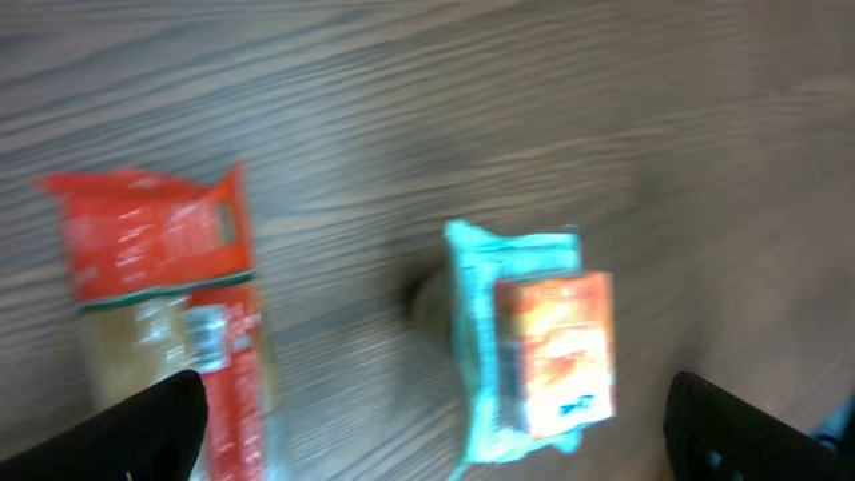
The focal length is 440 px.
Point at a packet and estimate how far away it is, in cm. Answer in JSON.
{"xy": [158, 233], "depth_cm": 21.9}
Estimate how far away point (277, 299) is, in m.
0.275
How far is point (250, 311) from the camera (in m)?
0.231
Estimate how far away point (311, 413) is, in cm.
28.5
